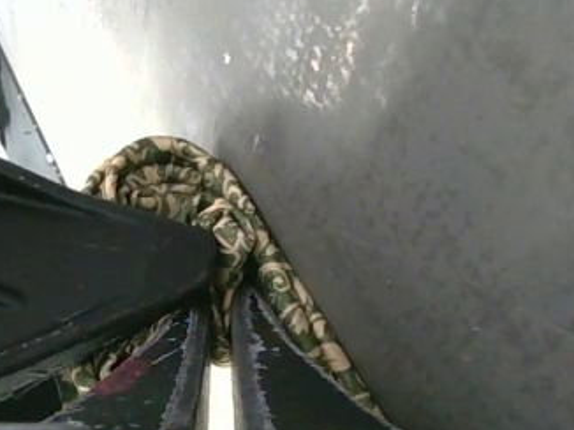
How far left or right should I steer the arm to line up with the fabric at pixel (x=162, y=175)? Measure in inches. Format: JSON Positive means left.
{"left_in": 0.5}
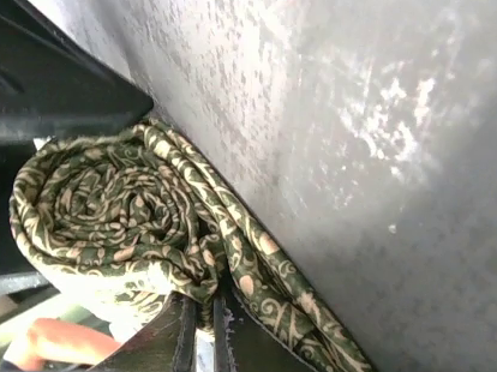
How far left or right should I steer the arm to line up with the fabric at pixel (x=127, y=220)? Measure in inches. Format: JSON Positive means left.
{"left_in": 0.9}
